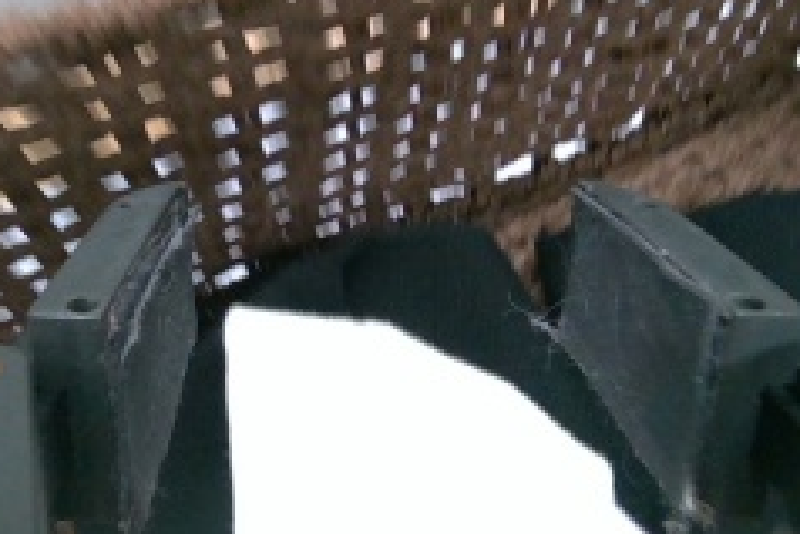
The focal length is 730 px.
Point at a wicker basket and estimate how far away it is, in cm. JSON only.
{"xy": [653, 18], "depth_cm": 21.5}
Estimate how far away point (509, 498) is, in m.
0.14
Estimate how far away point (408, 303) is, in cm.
17.6
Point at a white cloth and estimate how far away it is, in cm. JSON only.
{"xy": [418, 488], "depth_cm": 14.2}
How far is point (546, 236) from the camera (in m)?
0.22
